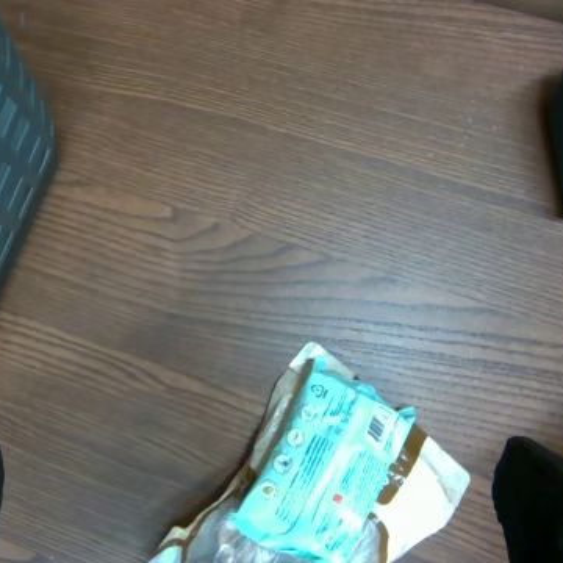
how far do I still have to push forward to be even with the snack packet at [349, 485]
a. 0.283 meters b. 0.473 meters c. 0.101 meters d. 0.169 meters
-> d. 0.169 meters
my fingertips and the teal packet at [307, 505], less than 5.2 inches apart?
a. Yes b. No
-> b. No
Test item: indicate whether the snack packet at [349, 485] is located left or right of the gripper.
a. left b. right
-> b. right
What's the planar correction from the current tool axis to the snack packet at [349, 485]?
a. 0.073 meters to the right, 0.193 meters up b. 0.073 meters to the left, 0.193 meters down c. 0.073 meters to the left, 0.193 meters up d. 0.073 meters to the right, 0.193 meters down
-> d. 0.073 meters to the right, 0.193 meters down
